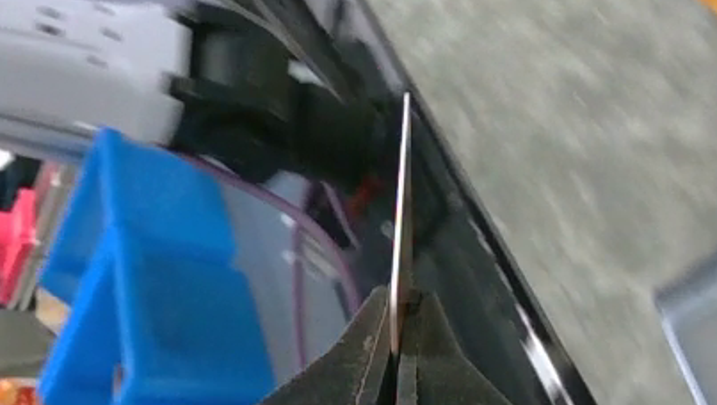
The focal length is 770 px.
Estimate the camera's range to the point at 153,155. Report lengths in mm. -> 724 mm.
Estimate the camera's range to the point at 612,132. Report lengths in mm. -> 359 mm.
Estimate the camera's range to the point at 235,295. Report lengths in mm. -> 639 mm.
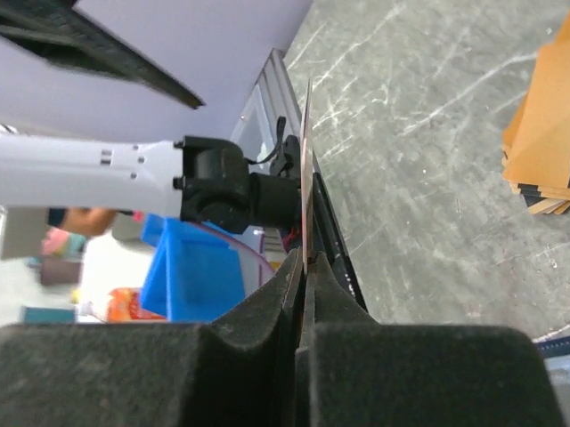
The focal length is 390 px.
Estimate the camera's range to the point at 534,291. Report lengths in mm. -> 217 mm.
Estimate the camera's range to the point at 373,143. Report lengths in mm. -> 374 mm.
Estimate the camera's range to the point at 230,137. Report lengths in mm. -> 756 mm.
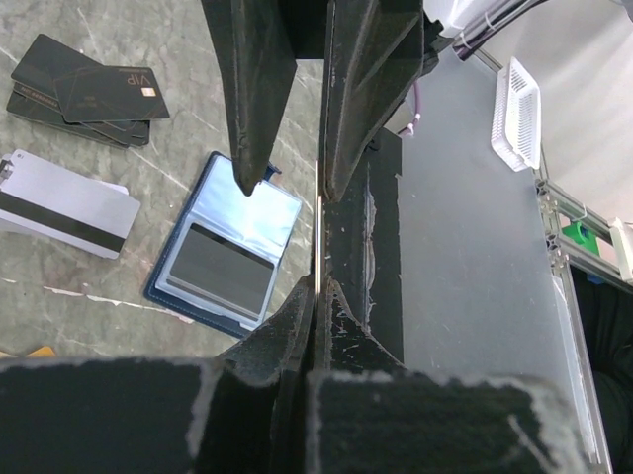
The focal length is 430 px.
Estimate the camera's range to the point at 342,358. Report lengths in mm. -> 80 mm.
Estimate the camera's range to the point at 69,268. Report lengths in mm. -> 321 mm.
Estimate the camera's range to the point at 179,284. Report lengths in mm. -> 350 mm.
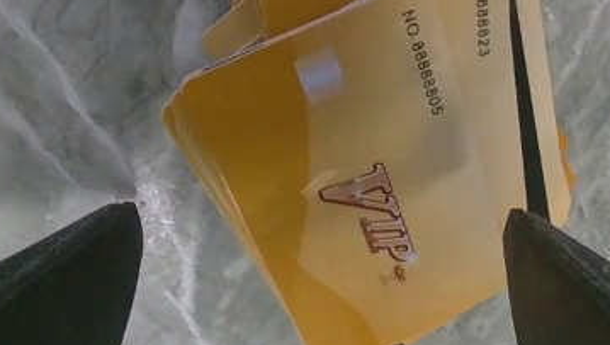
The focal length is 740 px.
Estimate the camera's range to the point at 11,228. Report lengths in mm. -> 161 mm.
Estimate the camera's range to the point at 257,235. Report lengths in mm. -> 161 mm.
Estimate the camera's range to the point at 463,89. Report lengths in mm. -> 162 mm.
